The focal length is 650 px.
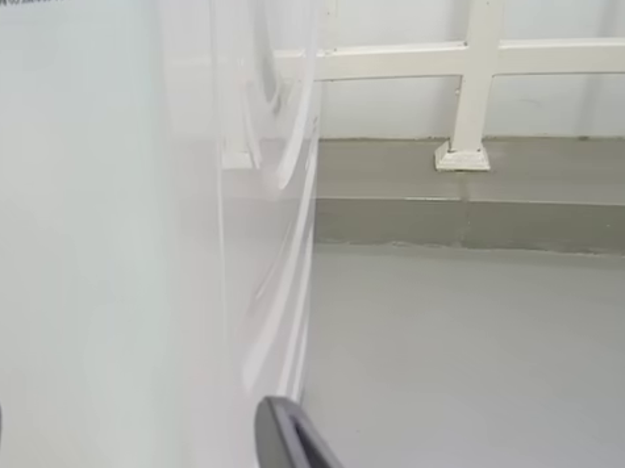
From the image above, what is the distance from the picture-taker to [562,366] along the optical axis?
2.614 ft

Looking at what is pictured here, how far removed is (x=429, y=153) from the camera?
1.168 metres

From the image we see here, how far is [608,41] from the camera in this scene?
3.445ft

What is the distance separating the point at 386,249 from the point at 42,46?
0.893 metres

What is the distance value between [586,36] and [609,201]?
0.266m

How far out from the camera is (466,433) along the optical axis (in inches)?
27.12

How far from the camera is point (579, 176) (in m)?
1.084

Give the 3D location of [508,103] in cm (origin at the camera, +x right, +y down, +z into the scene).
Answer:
(29.0, -19.7, 120.6)

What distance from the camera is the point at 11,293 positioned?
193 mm

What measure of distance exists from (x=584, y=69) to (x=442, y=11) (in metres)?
0.212

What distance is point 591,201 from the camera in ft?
3.294

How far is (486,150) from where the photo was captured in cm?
117.8

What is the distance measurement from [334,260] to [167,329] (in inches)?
31.83

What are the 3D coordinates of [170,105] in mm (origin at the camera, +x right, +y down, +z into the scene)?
(-36, -33, 172)

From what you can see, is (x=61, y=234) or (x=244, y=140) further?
(x=244, y=140)

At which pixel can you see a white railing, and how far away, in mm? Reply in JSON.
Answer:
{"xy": [579, 55], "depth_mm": 1052}

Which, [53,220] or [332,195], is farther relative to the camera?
[332,195]

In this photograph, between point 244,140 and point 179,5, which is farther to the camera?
point 244,140
